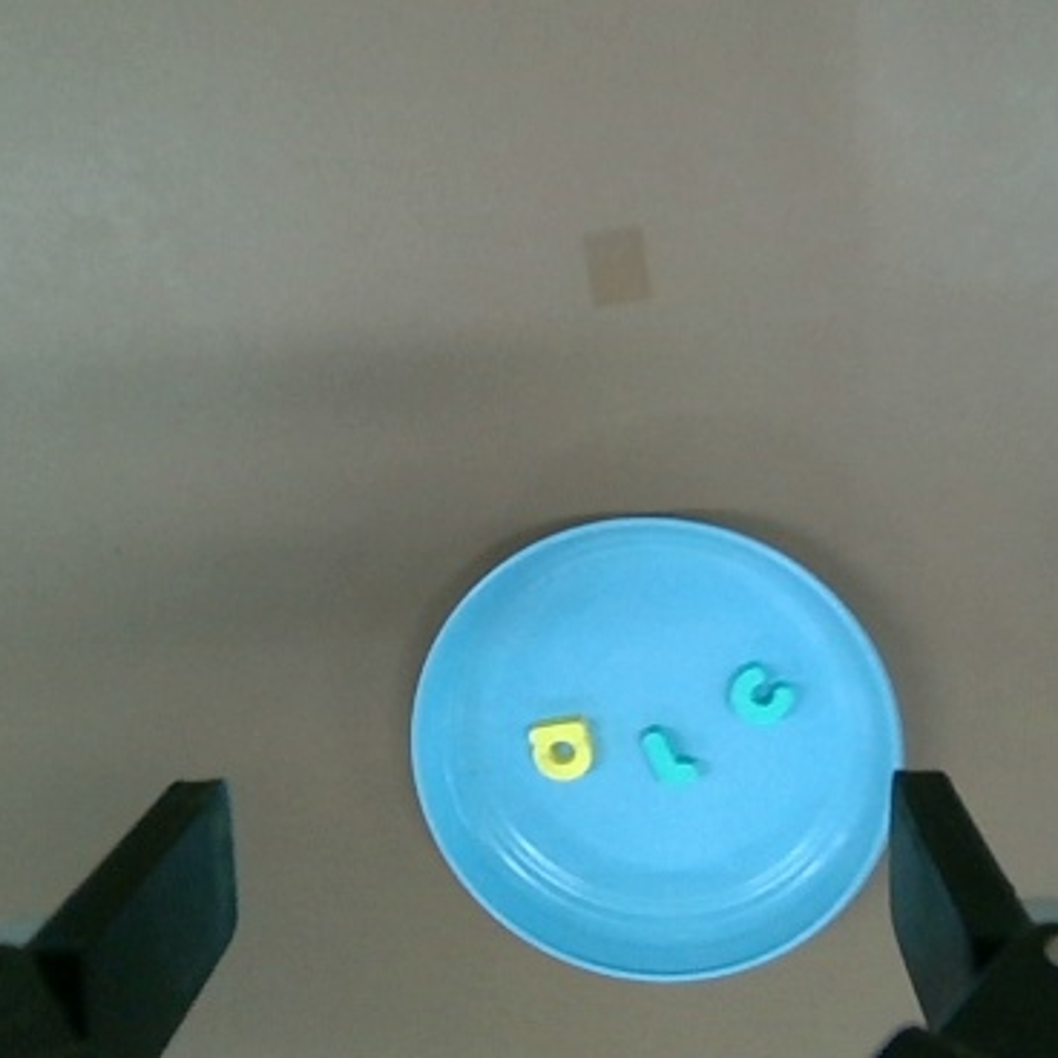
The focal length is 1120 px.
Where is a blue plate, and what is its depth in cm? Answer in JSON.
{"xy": [659, 748], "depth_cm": 46.4}
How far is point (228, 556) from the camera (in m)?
0.48
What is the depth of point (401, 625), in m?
0.48
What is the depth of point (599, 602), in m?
0.46
